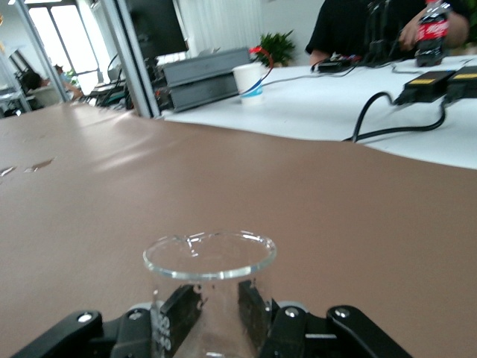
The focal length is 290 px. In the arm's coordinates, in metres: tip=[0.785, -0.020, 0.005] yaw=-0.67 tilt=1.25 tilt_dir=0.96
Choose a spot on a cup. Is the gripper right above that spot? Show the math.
Cup: at (211, 309)
Where the gripper would land: (221, 285)
Error right in the image: about 0.005 m (as if seen from straight overhead; perspective puts the point's pixel left of the landing spot)
Error up in the image: about -0.045 m
Image right, in the arm's axes = (cos(yaw), sin(yaw)) = (cos(-0.67), sin(-0.67)) = (0.784, -0.621)
Image up, in the arm's axes = (-sin(yaw), cos(yaw)) = (0.621, 0.784)
Move = error right * image right + error up * image up = 0.005 * (0.784, -0.621) + (-0.045) * (0.621, 0.784) = (-0.024, -0.038) m
New position = tip + move = (0.785, -0.020) + (-0.024, -0.038) = (0.761, -0.058) m
Distance to move = sqrt((-0.024)^2 + (-0.038)^2) = 0.045 m
Lined up (within 0.02 m)? 0.045 >= 0.02, so no
